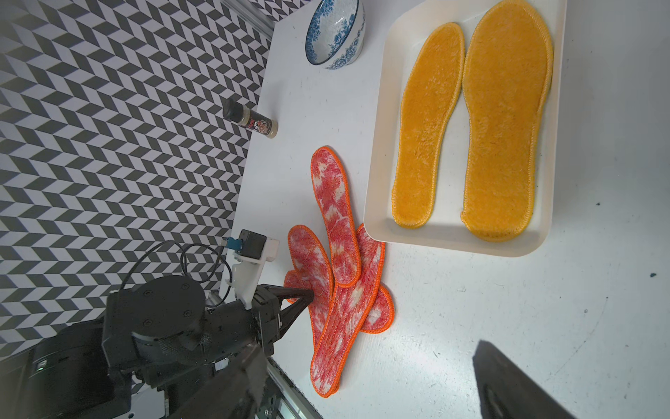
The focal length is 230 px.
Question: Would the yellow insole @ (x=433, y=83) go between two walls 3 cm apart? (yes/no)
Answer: no

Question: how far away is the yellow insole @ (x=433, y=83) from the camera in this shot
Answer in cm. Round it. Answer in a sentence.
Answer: It's 29 cm away.

